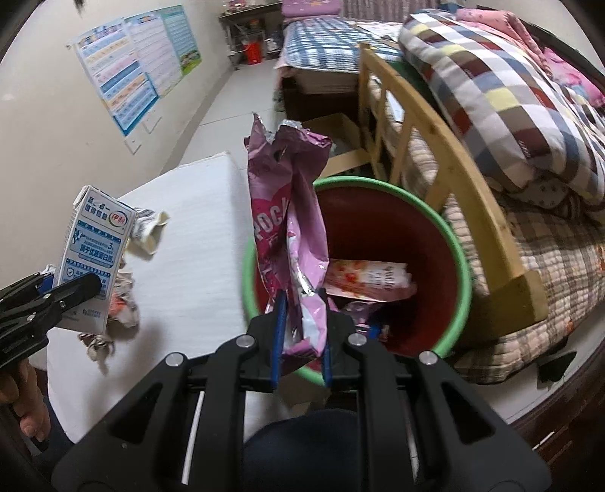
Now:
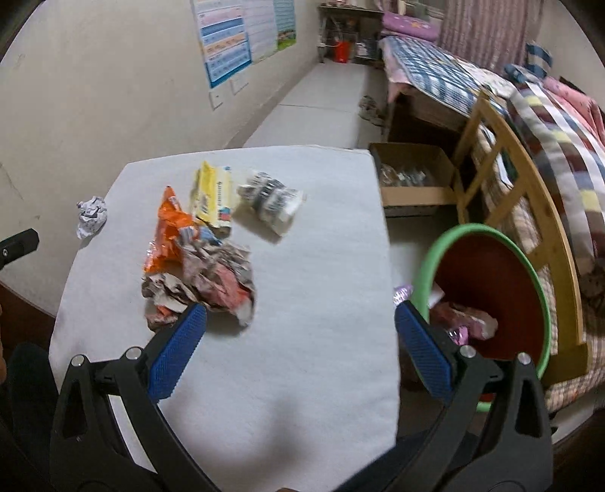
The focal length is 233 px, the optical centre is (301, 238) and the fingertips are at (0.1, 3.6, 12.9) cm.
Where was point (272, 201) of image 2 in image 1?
[137, 229]
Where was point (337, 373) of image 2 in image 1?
[197, 355]
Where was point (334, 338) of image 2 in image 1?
[192, 325]
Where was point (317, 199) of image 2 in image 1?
[180, 212]
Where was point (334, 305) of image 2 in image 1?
[190, 298]
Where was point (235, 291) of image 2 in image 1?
[114, 303]
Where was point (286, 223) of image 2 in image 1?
[149, 243]
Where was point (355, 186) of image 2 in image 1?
[209, 189]
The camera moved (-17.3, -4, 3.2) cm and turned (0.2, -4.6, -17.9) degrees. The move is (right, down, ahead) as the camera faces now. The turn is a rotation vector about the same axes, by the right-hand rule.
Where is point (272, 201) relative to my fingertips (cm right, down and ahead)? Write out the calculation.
Match in image 1: (137, 229)
Lens distortion: too large to triangulate
Estimated depth ≈ 27.3 cm
Right of the camera = (x - centre x) * depth / focal length = (272 - 301) * 27.3 / 233 = -3.4 cm
Down from the camera = (y - centre y) * depth / focal length = (201 - 238) * 27.3 / 233 = -4.3 cm
From the fingertips = (right, down, depth) - fingertips = (-3.4, -4.3, 27.3) - (0.1, 3.6, 12.9) = (-3.5, -7.9, 14.4) cm
Would the fingertips close on that exact spot? no
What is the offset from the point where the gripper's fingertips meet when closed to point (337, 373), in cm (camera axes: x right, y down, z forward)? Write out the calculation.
Match in image 1: (197, 355)
Lens distortion: too large to triangulate
Estimated depth ≈ 20.3 cm
Right of the camera ≈ 3.6 cm
Down from the camera ≈ 13.6 cm
From the fingertips = (right, down, depth) - fingertips = (3.6, 13.6, 20.3) - (0.1, 3.6, 12.9) = (3.5, 10.0, 7.4) cm
Would the fingertips close on that exact spot? no
